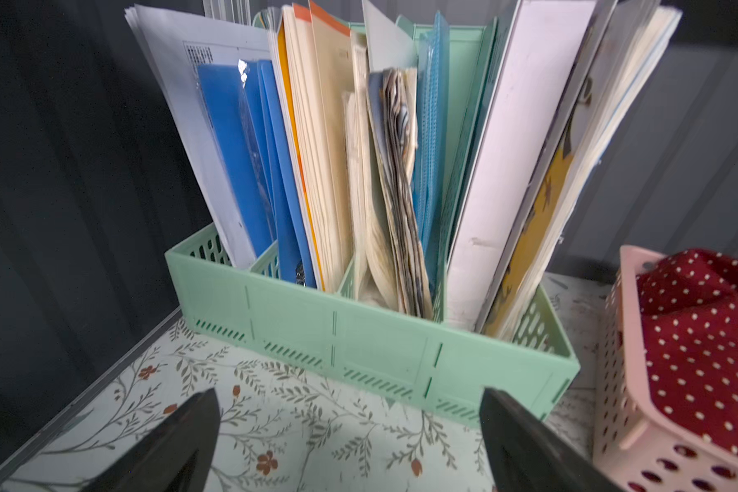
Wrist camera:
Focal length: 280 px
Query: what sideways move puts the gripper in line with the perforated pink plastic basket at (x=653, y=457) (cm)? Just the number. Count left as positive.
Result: -18.6
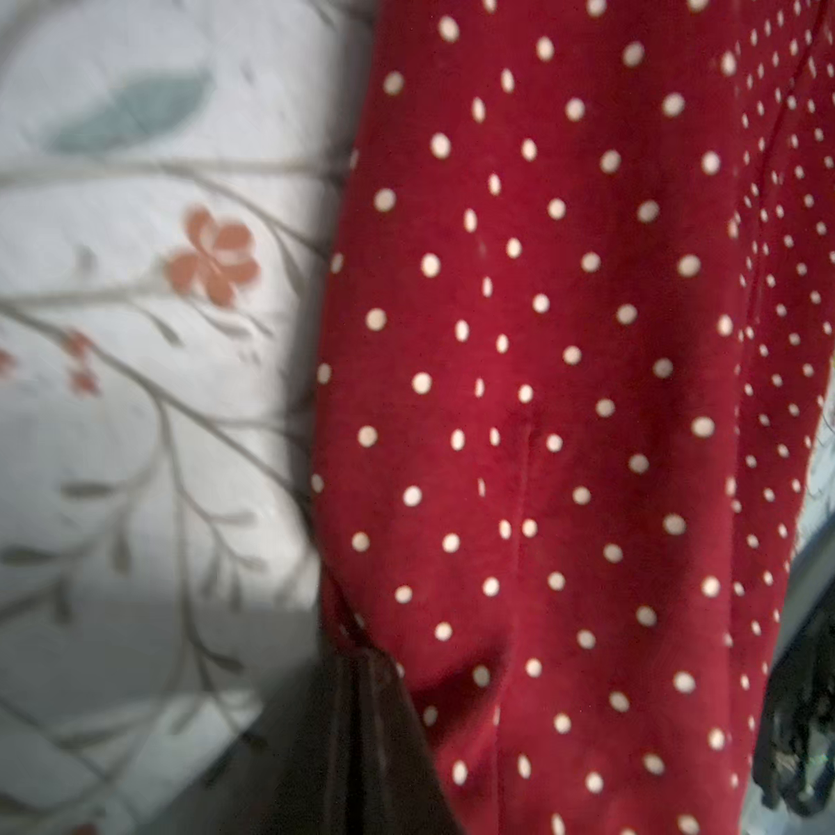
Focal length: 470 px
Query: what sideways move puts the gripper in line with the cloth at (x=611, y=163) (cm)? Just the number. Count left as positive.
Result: -6.0
